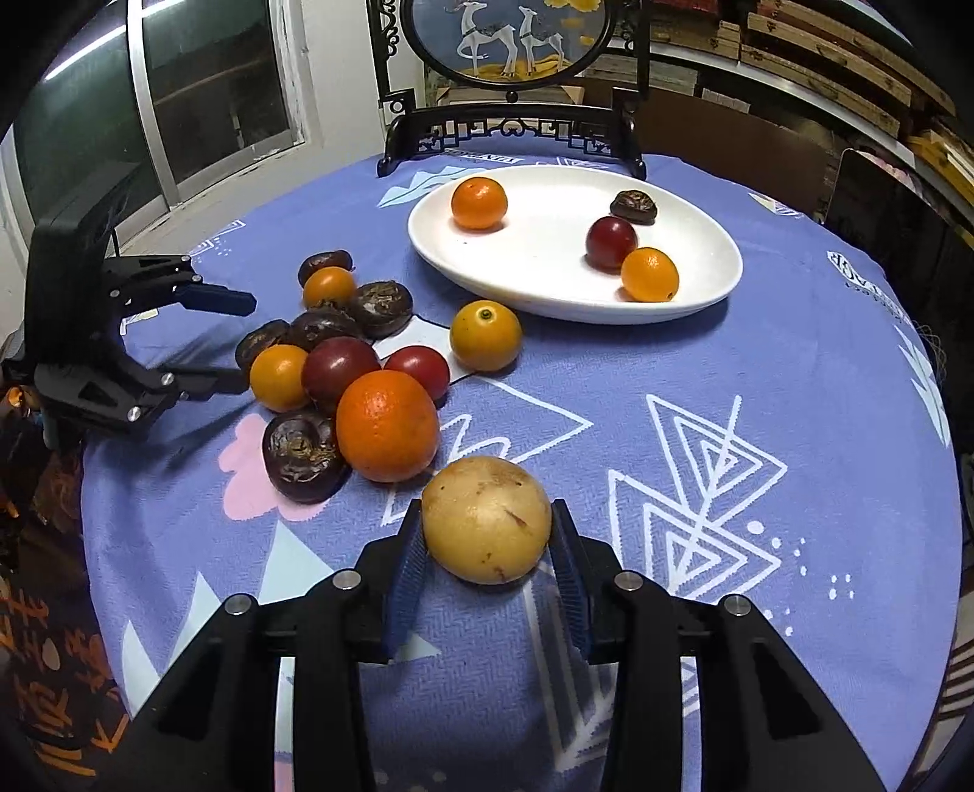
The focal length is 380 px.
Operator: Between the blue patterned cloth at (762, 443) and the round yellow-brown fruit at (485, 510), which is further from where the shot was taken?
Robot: The blue patterned cloth.
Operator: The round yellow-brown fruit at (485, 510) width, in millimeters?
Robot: Approximately 39 millimeters.
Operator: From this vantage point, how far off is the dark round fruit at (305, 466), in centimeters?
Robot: Approximately 14.4 centimeters.
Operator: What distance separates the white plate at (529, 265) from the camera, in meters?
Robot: Approximately 0.250 meters.
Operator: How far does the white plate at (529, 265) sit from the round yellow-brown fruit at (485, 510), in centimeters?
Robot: Approximately 19.8 centimeters.
